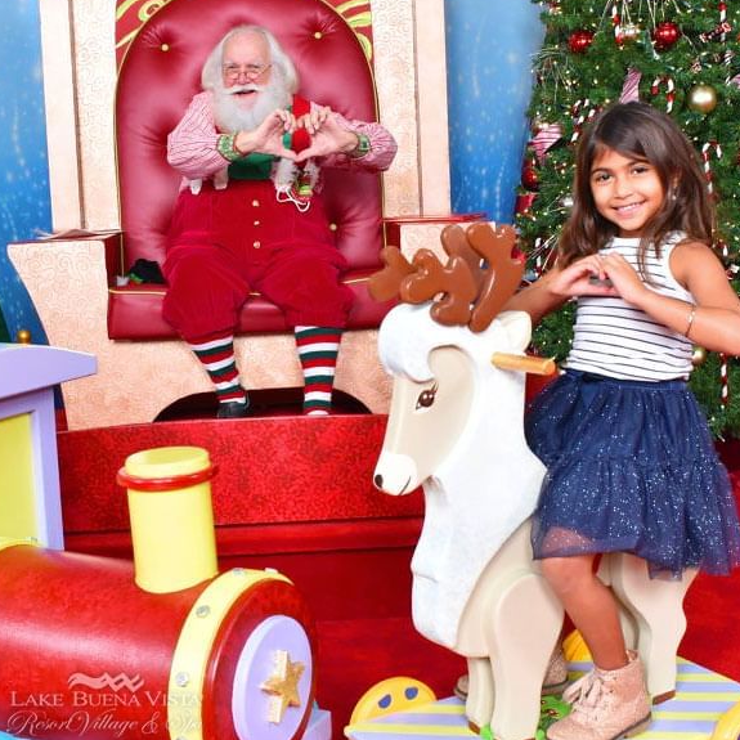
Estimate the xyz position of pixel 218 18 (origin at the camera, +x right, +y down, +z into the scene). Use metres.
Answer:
(-0.45, -1.04, 3.03)

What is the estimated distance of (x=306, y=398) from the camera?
2.41 m

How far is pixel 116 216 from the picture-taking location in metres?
3.03

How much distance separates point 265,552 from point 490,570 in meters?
0.76

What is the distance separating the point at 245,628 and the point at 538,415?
0.57 metres

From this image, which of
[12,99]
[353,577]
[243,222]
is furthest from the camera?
[12,99]

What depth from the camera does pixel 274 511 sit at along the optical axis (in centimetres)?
208

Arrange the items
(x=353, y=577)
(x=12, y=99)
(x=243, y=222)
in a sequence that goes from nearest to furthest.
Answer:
(x=353, y=577) < (x=243, y=222) < (x=12, y=99)

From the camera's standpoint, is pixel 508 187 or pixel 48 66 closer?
pixel 48 66

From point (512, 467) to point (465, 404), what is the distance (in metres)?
0.11

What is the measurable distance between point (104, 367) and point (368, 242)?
0.87 m

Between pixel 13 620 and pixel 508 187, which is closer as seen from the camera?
pixel 13 620

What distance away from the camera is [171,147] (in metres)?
2.64

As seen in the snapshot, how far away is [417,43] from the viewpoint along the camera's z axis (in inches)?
121

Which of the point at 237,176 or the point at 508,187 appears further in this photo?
the point at 508,187

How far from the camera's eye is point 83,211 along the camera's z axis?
3024mm

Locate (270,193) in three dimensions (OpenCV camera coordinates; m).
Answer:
(-0.26, -0.46, 2.69)

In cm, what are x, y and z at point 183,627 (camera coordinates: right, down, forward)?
(-24, 33, 132)

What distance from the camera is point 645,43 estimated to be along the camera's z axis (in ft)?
9.53

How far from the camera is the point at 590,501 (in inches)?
55.3

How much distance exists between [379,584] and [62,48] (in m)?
1.85

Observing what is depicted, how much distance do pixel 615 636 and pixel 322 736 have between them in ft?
1.49

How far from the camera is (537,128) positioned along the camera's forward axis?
3.19 m
